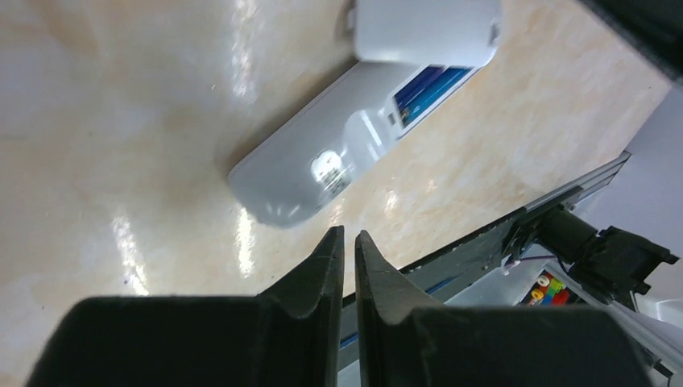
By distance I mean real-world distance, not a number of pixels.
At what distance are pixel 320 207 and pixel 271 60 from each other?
63mm

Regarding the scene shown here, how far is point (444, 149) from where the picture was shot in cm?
23.3

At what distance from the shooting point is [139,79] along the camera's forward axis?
10.1 cm

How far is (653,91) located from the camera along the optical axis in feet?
1.586

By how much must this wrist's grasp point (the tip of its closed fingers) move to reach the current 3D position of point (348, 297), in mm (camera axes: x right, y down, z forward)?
(1, 65, 133)

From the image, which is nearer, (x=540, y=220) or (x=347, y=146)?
(x=347, y=146)

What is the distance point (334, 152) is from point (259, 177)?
3.1 centimetres

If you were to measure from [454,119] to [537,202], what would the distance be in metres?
0.303

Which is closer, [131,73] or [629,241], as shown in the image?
[131,73]

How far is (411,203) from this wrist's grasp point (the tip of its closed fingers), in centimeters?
11.0

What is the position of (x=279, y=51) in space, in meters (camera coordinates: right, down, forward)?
(-0.024, -0.050, 0.123)

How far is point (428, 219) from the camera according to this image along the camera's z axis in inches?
11.18

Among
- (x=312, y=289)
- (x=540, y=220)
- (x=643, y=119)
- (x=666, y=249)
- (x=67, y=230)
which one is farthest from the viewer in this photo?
(x=643, y=119)

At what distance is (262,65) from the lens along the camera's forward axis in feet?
0.399

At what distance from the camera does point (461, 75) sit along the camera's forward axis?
0.157 metres

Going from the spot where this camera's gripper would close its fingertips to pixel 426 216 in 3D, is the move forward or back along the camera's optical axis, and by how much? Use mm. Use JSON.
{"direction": "forward", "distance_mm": 130}

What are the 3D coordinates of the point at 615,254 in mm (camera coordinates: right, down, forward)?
(327, 74, 419)

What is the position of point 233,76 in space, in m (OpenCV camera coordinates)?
(-0.039, -0.040, 0.118)

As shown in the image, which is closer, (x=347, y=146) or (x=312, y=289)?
(x=312, y=289)

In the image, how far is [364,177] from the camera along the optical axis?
0.647ft

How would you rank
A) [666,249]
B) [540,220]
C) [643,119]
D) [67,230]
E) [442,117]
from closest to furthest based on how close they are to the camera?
[67,230] → [442,117] → [666,249] → [540,220] → [643,119]

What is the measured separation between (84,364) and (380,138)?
13.1 centimetres

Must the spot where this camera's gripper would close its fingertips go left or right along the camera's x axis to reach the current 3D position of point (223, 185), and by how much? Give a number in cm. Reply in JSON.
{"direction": "left", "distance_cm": 5.1}

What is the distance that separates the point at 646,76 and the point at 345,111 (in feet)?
1.568

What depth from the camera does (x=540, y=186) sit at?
42.5cm

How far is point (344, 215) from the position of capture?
0.682ft

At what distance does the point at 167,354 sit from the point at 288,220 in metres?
0.119
